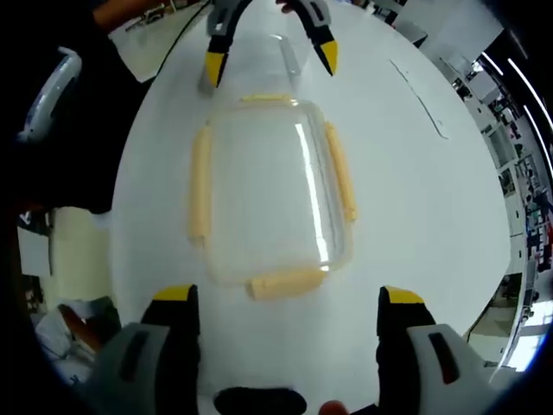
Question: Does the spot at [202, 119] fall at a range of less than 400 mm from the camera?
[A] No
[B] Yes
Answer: B

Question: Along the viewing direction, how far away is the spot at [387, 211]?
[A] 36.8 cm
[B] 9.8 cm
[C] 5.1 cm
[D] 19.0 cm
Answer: D

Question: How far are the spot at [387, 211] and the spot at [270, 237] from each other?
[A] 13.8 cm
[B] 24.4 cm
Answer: A

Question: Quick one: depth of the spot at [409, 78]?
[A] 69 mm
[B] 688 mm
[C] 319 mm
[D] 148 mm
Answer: C

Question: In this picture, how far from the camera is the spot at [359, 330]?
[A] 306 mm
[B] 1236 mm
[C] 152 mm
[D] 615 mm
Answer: C

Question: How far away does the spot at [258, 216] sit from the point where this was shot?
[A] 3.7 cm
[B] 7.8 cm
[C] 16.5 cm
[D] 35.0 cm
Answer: C

